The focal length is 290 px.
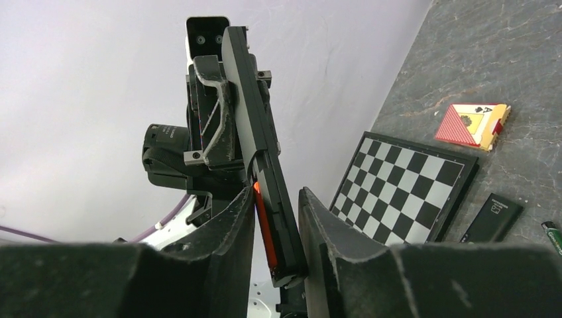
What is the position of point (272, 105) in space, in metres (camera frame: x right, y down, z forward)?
(-0.017, -0.137, 0.724)

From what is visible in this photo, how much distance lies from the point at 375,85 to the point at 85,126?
72.0cm

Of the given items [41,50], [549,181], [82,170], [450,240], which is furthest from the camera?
[82,170]

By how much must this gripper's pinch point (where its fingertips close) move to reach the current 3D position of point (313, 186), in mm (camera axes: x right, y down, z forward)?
(96, 58, 656)

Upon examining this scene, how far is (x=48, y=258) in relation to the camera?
0.033m

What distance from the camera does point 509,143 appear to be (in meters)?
0.378

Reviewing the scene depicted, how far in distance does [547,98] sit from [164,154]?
46.7cm

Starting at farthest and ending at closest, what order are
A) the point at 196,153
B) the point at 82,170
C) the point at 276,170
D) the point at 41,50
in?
the point at 82,170 > the point at 41,50 > the point at 196,153 > the point at 276,170

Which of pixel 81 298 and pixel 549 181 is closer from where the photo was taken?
pixel 81 298

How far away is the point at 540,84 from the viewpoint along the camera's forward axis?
0.370 metres

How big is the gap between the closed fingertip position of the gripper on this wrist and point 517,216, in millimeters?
345

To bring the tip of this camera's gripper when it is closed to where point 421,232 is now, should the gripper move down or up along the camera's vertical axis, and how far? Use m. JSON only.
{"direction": "down", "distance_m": 0.094}

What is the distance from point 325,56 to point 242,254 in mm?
702

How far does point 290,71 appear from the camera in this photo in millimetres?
712

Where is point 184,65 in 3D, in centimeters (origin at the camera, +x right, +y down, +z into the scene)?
(-22.0, -21.9, 66.1)

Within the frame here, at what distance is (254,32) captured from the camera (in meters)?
0.673

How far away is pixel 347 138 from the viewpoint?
30.97 inches

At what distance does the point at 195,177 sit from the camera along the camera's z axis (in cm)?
33.0

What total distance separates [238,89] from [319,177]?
65.7cm

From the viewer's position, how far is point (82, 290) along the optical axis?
0.102 feet

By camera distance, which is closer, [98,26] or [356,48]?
[98,26]

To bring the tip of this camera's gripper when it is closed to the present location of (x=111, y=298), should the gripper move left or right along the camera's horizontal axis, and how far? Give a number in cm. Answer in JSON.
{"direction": "left", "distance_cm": 1.7}

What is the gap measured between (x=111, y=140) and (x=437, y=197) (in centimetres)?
68.6

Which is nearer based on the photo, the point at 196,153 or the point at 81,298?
the point at 81,298

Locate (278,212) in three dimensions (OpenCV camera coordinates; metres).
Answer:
(0.000, 0.022, 0.122)

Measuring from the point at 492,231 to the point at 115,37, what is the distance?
2.505 feet

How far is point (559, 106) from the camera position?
0.341m
